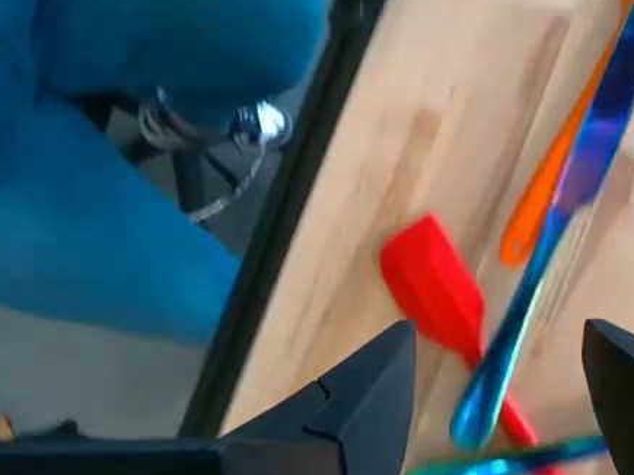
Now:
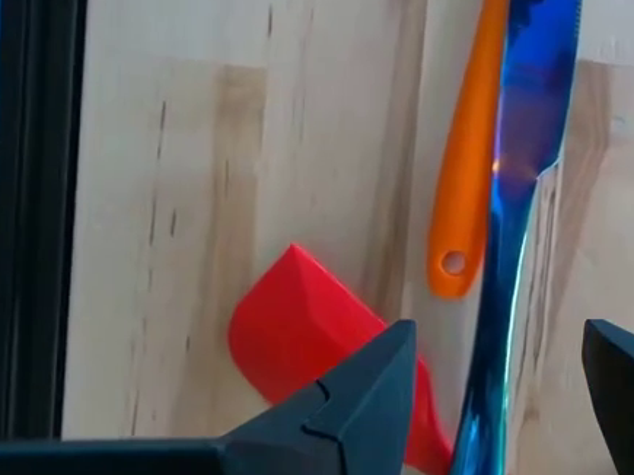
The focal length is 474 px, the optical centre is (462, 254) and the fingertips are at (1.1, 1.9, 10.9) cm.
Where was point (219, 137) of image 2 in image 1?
[407, 144]
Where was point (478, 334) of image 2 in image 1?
[514, 295]
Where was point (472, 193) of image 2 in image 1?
[537, 210]
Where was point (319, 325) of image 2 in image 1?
[433, 264]
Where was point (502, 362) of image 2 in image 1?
[523, 317]
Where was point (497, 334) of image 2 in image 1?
[525, 300]
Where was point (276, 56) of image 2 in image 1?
[450, 108]
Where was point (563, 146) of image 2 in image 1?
[598, 198]
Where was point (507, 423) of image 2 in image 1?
[519, 352]
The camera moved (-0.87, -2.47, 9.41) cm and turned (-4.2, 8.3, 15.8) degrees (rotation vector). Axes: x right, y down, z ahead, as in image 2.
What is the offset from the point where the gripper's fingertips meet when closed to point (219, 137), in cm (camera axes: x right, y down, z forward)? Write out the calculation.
In image 1: (407, 144)
Lens distortion: small
Without the rotation = (407, 144) rotated by (4.2, -8.3, -15.8) degrees = (300, 133)
Disparity in x = 300 - 219 = 81 px
Pixels from centre = 300 - 462 = -162 px
Depth = (focal length * move right - pixels from centre * move ahead) / disparity = (474 * (-0.87) - (-162) * 9.41) / 81 = (-412.38 - (-1524.42)) / 81 = 1112.04 / 81 = 13.7 cm
Right of the camera = (x - centre x) * depth / focal length = (219 - 462) * 13.7 / 474 = -7.0 cm
Down from the camera = (y - centre y) * depth / focal length = (137 - 254) * 13.7 / 474 = -3.4 cm
Offset = (right, down, depth) - fingertips = (-7.0, -3.4, 13.7) - (1.1, 1.9, 10.9) = (-8.1, -5.3, 2.8) cm
Between the fingers? no
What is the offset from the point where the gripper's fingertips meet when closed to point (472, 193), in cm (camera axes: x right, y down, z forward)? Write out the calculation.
In image 1: (537, 210)
Lens distortion: small
Without the rotation = (537, 210) rotated by (4.2, -8.3, -15.8) degrees = (449, 166)
Disparity in y = 166 - 193 = -27 px
Pixels from centre = 166 - 254 = -88 px
Depth = (focal length * move down - pixels from centre * move ahead) / disparity = (474 * (-2.47) - (-88) * 9.41) / (-27) = (-1170.78 - (-828.08)) / (-27) = -342.7 / (-27) = 12.7 cm
Right of the camera = (x - centre x) * depth / focal length = (472 - 462) * 12.7 / 474 = 0.3 cm
Down from the camera = (y - centre y) * depth / focal length = (193 - 254) * 12.7 / 474 = -1.6 cm
Offset = (right, down, depth) - fingertips = (0.3, -1.6, 12.7) - (1.1, 1.9, 10.9) = (-0.8, -3.5, 1.8) cm
Between the fingers? no
